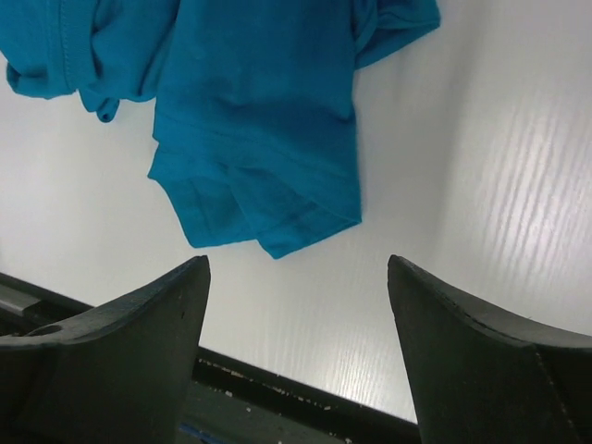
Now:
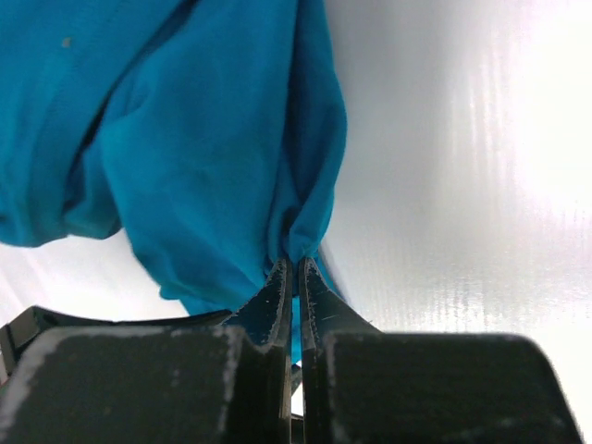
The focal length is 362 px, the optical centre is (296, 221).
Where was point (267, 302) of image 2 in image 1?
on the gripper
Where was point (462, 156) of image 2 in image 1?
[495, 125]
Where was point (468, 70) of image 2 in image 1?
[523, 53]
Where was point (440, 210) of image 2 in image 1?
[462, 170]
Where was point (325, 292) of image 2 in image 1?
on the gripper
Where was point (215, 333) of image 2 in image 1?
on the gripper
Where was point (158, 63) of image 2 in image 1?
out of view
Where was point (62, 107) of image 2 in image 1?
out of view
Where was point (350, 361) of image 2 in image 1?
on the gripper
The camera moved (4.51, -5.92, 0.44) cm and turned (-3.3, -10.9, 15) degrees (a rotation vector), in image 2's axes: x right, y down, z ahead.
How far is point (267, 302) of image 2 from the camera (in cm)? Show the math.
Same point in image 1: it moves with the camera, so can't triangulate
Depth ≈ 9.5 cm
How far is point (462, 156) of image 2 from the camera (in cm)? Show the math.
Same point in image 1: (495, 125)
Lens distortion: small
Without the rotation = (495, 125) rotated by (3.3, 10.9, -15) degrees = (560, 22)
Shift in y = 22 - 156 = -134 px
Pixels from centre = 22 - 221 = -199 px
Depth = (focal length * move down - pixels from centre * move ahead) / shift = (362 * (-5.92) - (-199) * 0.44) / (-134) = (-2143.04 - (-87.56)) / (-134) = -2055.48 / (-134) = 15.3 cm
